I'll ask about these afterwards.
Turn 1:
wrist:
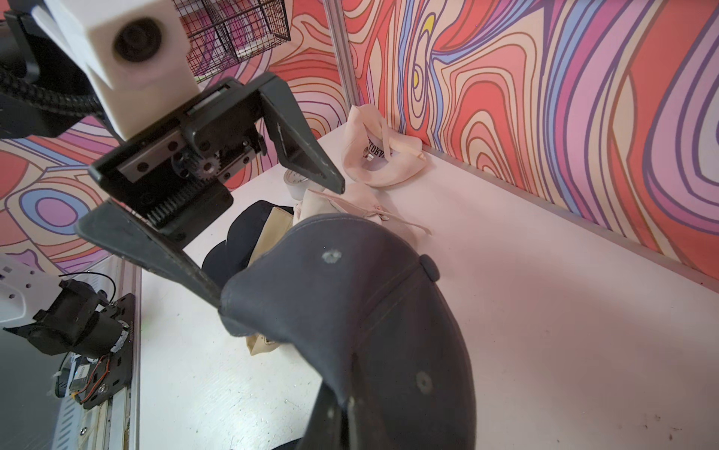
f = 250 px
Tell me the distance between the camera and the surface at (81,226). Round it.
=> Roughly 14 cm from the viewpoint.
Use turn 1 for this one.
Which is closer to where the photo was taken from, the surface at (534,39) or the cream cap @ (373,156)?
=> The surface at (534,39) is nearer.
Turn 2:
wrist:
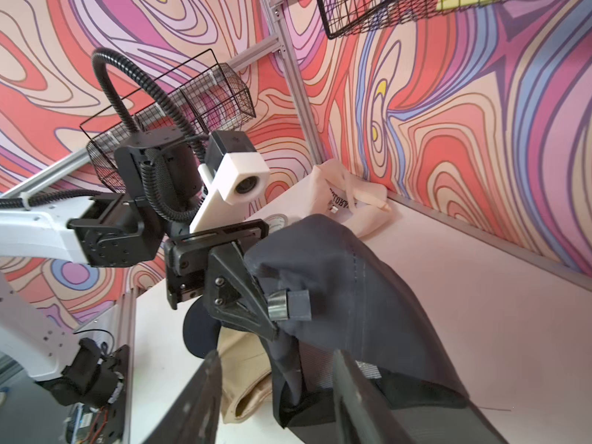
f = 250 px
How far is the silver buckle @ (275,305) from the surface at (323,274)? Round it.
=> About 4 cm apart.
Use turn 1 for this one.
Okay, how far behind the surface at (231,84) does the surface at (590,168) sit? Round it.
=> 21 cm behind.
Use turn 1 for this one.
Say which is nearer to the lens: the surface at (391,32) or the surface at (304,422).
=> the surface at (304,422)
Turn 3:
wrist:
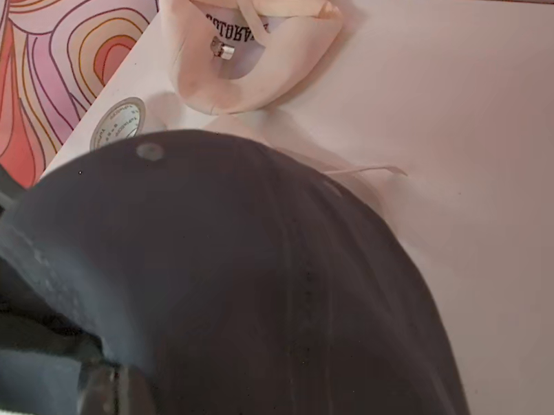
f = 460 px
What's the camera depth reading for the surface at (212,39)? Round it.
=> Around 55 cm.
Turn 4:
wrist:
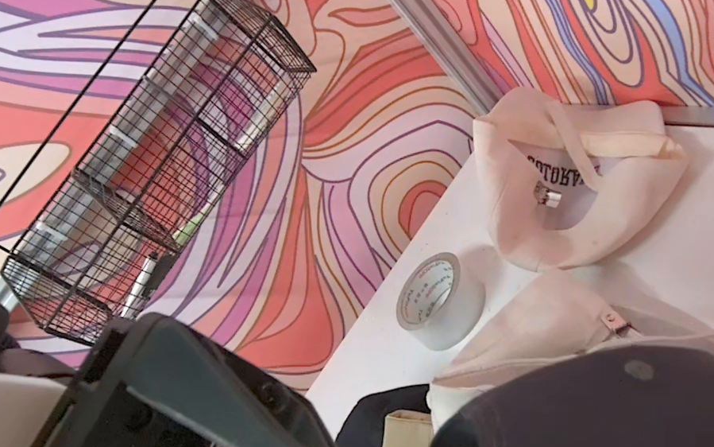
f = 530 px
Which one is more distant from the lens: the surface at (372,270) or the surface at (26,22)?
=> The surface at (372,270), I'd say.
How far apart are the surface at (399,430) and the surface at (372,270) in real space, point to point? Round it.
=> The distance is about 44 cm.
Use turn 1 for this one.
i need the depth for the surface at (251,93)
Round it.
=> Maybe 18 cm.
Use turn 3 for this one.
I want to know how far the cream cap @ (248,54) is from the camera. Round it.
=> Its depth is about 58 cm.
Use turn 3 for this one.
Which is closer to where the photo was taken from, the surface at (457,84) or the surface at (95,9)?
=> That's the surface at (457,84).
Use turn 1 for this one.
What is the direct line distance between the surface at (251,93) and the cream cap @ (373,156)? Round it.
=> approx 48 cm
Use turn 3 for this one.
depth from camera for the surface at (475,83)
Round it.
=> 45 cm or so.
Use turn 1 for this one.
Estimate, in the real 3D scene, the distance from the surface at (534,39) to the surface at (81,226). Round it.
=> Estimated: 55 cm.
